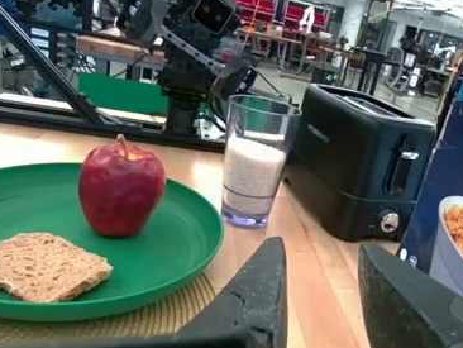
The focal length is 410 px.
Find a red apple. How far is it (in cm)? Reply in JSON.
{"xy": [123, 176], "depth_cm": 35.6}
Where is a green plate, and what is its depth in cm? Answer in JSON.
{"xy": [5, 201], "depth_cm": 39.5}
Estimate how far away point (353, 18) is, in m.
4.655
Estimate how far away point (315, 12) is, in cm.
466.9
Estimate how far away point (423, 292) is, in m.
0.077
